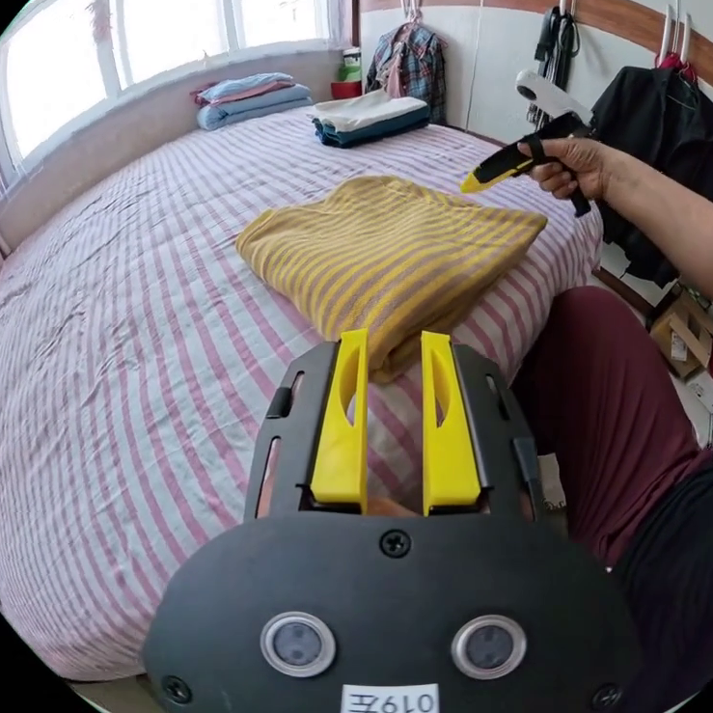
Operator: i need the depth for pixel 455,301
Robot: 27.4 centimetres
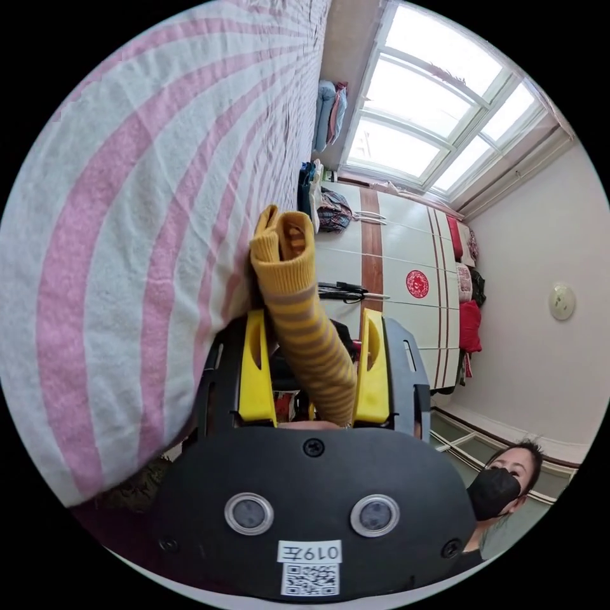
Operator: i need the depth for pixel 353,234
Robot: 197.5 centimetres
